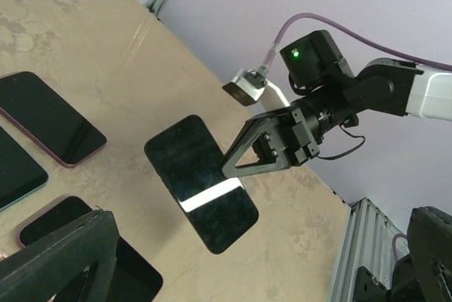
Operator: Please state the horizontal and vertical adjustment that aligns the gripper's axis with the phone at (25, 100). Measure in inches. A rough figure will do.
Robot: left 12 and down 3
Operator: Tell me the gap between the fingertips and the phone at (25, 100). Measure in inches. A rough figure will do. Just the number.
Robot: 17
